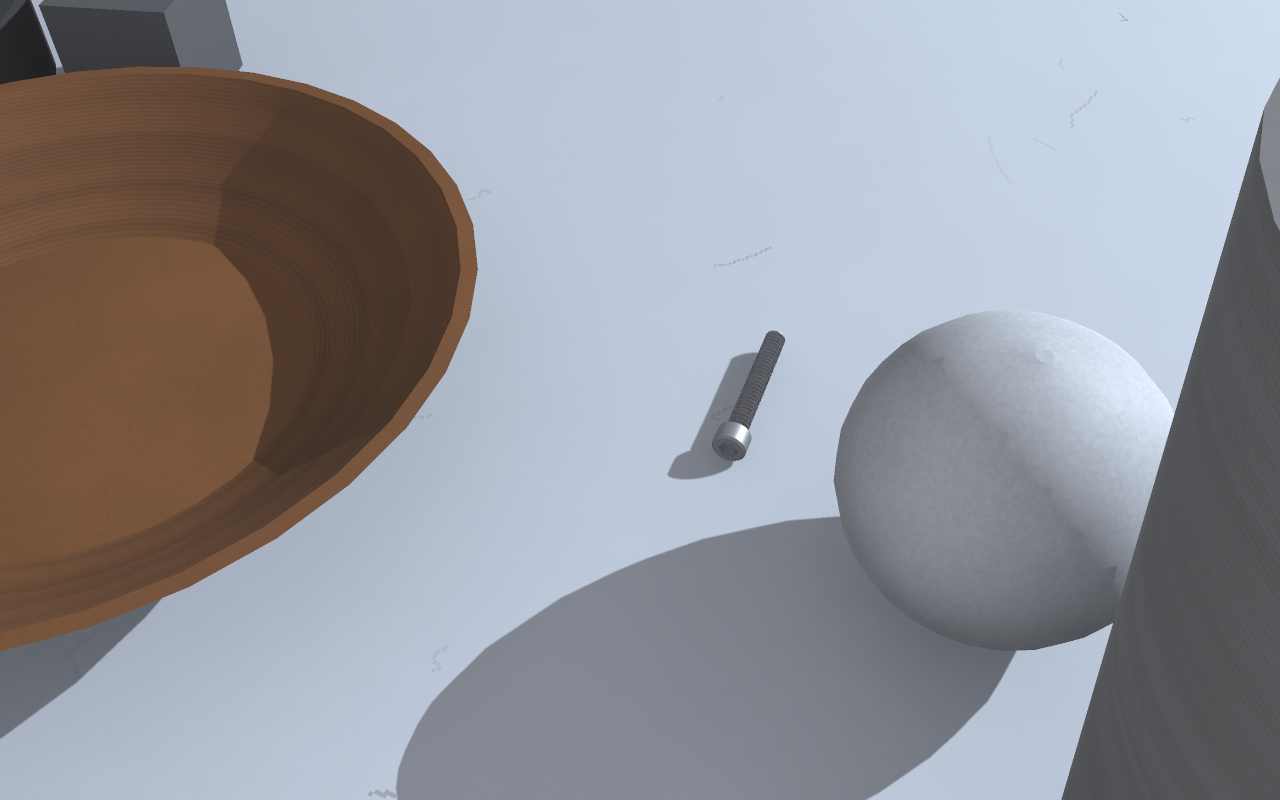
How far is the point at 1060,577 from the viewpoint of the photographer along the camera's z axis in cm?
15.0

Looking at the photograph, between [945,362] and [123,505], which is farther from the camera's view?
[123,505]

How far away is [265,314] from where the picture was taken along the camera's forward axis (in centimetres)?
22.9

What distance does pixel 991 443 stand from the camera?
150 millimetres

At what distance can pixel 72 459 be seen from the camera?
202mm

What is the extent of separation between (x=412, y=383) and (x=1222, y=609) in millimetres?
131

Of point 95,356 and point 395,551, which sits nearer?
point 395,551

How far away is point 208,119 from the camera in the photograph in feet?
0.82

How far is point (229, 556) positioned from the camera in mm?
162

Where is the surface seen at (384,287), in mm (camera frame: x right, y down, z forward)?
(-48, -21, 220)

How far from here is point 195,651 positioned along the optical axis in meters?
0.18

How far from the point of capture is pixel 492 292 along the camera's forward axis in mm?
240

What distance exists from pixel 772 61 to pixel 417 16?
98 mm

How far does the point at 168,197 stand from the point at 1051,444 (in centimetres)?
18.7

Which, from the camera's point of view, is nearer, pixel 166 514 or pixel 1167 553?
pixel 1167 553

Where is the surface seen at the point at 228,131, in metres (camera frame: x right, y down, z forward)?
(-0.087, -0.057, 0.249)

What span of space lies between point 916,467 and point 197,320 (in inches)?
5.66
